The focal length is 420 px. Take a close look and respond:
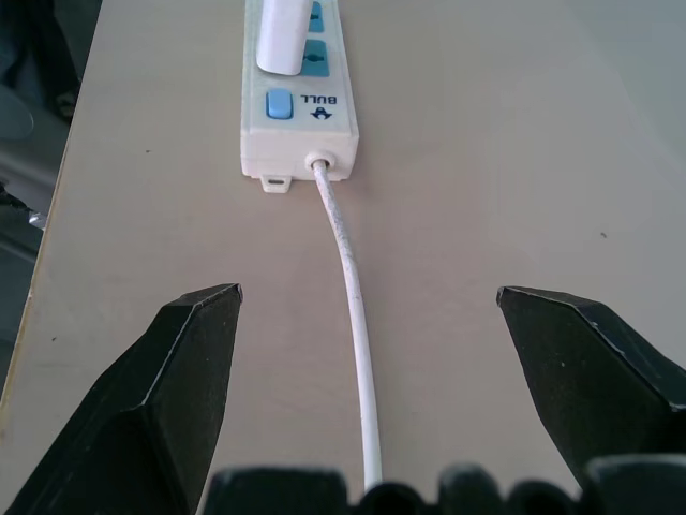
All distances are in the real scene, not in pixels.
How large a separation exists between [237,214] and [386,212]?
0.085 metres

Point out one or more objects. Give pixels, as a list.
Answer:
- cord (351, 291)

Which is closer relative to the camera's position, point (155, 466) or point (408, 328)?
point (155, 466)

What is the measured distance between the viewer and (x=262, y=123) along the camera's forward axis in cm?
20.5

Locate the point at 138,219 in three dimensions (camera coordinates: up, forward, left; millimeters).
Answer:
(19, 215, 101)

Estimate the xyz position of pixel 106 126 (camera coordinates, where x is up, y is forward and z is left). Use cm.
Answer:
(7.5, 23.9, 13.1)

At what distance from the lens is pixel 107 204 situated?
0.215 meters

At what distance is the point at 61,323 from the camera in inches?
7.16

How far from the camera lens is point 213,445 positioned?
82 mm

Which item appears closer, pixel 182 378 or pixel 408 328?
pixel 182 378

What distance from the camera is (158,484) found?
0.213 ft

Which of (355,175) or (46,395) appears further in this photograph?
(355,175)

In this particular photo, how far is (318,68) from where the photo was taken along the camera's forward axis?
0.235m

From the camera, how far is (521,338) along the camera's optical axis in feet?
0.306

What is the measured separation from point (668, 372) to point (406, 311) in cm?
15.1

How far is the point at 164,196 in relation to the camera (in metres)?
0.224

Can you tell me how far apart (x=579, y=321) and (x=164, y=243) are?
0.189 metres

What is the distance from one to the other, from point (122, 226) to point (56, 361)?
7.0 centimetres
